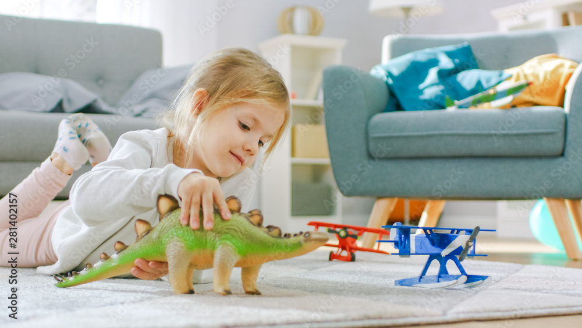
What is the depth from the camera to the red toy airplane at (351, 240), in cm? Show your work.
Edge pixels: (307, 225), (389, 234)
Real size across the view ~ 20.8 cm
Size in pixels = sqrt((389 - 307)**2 + (234 - 225)**2) = 82 px
Focal length ~ 520 px
Distance = focal length * real size / size in pixels = 520 * 20.8 / 82 = 131.9 cm
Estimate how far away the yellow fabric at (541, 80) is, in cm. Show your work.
Edge pixels: (504, 69), (575, 69)
Real size across the view ~ 23.6 cm
Size in pixels = 575 - 504 = 71 px
Distance = focal length * real size / size in pixels = 520 * 23.6 / 71 = 172.8 cm
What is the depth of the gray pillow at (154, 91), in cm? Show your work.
Edge pixels: (117, 112), (192, 65)
Real size across the view ~ 36.5 cm
Size in pixels = sqrt((192 - 117)**2 + (112 - 65)**2) = 89 px
Distance = focal length * real size / size in pixels = 520 * 36.5 / 89 = 213.3 cm
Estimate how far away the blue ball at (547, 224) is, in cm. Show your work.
Edge pixels: (539, 199), (560, 250)
Real size across the view ~ 19.6 cm
Size in pixels = sqrt((560 - 539)**2 + (250 - 199)**2) = 55 px
Distance = focal length * real size / size in pixels = 520 * 19.6 / 55 = 185.3 cm
